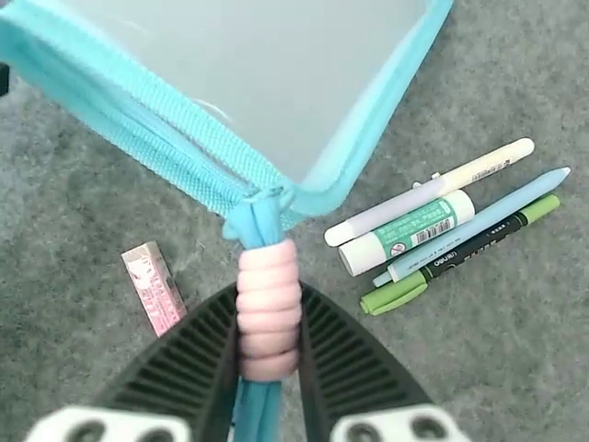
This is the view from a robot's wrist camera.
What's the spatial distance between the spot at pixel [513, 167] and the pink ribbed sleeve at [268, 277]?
About 22.0 cm

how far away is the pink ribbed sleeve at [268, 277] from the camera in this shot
About 11.2 cm

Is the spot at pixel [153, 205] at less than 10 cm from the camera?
Nope

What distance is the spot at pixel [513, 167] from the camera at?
About 26.9 cm

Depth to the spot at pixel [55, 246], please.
About 24.0 cm

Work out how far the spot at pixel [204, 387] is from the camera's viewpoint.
About 8.8 cm

